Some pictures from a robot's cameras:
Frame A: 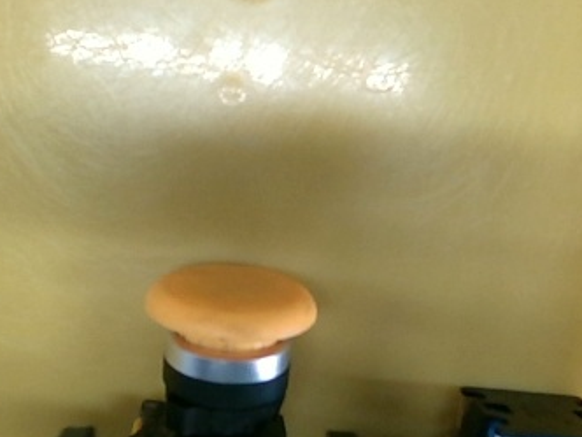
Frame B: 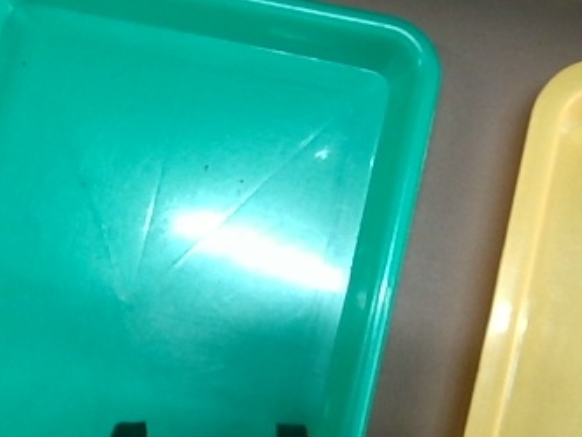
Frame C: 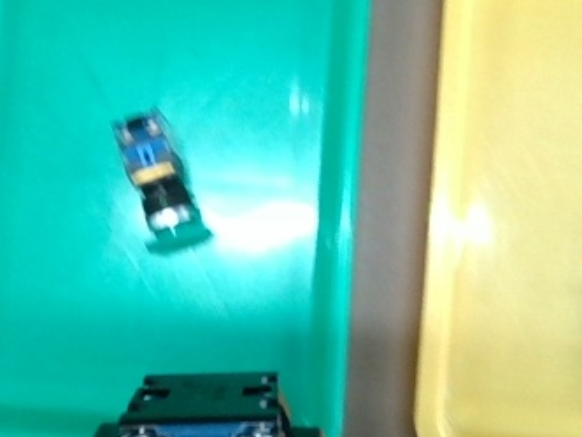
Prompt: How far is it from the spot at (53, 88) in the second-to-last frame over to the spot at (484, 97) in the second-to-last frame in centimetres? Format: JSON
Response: {"answer_cm": 22.5}

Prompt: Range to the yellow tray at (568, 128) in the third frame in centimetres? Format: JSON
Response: {"answer_cm": 42.5}

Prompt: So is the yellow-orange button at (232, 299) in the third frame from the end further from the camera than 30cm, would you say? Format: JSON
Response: {"answer": false}

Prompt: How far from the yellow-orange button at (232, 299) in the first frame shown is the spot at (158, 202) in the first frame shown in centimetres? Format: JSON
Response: {"answer_cm": 3.3}

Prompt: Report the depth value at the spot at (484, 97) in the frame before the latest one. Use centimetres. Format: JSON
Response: {"answer_cm": 35.0}

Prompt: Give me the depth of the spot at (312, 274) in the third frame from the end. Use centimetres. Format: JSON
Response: {"answer_cm": 17.4}

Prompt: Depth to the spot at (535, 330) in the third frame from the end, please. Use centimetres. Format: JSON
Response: {"answer_cm": 17.8}

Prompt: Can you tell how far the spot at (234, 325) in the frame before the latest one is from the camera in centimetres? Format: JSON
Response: {"answer_cm": 34.0}

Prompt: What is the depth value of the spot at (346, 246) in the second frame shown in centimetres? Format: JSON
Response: {"answer_cm": 34.3}

